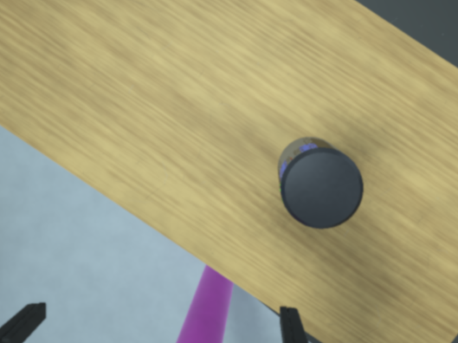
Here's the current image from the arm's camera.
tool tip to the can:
238 mm.
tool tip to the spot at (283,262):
361 mm.
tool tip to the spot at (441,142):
406 mm.
